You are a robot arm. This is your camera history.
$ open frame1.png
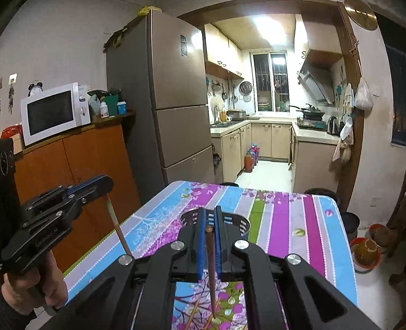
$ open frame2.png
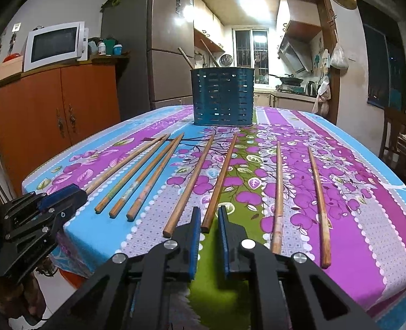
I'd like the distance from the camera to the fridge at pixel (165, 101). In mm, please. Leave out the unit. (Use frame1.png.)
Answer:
918
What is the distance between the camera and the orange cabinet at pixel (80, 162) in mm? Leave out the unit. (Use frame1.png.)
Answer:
733
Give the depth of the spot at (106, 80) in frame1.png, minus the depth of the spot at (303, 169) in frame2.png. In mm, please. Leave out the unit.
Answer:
917
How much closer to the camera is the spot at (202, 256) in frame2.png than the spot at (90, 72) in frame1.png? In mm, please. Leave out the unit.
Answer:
860
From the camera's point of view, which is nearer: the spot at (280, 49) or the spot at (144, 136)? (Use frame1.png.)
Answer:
spot at (144, 136)
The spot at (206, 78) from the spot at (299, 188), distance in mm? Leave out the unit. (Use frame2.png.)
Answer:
306
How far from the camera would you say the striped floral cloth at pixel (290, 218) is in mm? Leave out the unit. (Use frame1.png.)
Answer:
487
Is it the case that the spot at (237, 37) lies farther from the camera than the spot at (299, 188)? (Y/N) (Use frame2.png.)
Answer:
Y.
